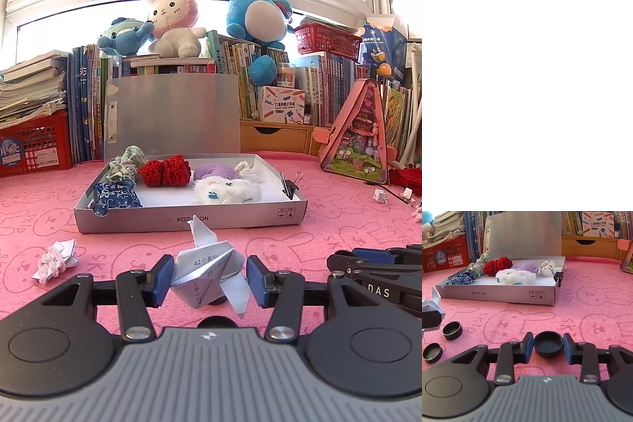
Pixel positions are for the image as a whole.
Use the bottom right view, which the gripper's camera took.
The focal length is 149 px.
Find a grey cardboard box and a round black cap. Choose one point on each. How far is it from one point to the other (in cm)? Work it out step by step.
Grey cardboard box: pixel (502, 294), depth ≈ 25.5 cm
Round black cap: pixel (548, 345), depth ≈ 14.6 cm
Gap in the image plane ≈ 10.0 cm
Depth gap = 25.5 − 14.6 = 10.9 cm
Distance = √(gap in the image plane² + depth gap²) = √(10.0² + 10.9²) = 14.8 cm
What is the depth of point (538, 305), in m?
0.253
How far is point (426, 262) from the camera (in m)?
0.598
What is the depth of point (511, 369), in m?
0.064
